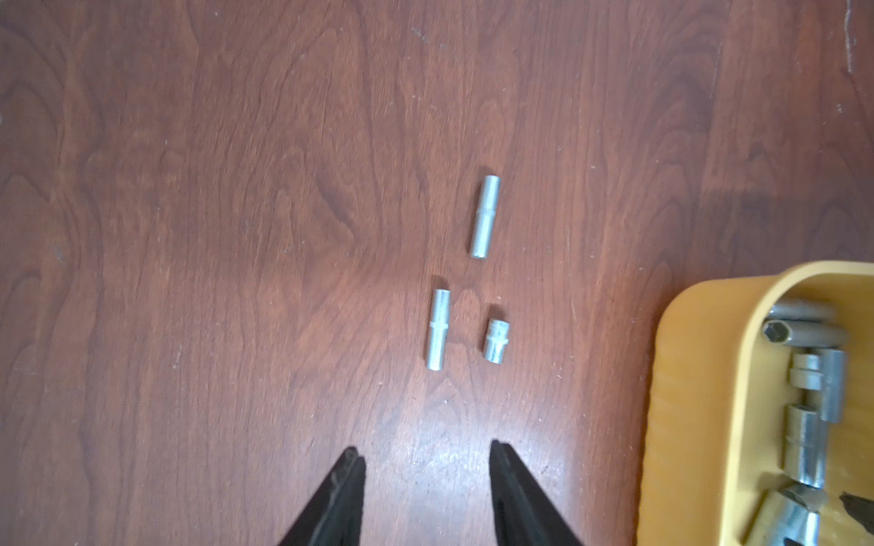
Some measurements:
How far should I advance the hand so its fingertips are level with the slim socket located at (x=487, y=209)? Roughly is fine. 0.12 metres ahead.
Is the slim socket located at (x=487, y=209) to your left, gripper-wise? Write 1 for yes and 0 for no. 0
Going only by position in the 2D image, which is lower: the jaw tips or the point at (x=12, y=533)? In the 2D image, the point at (x=12, y=533) appears lower than the jaw tips.
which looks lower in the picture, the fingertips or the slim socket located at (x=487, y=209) The fingertips are lower in the picture.
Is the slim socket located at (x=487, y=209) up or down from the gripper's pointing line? The gripper should go up.
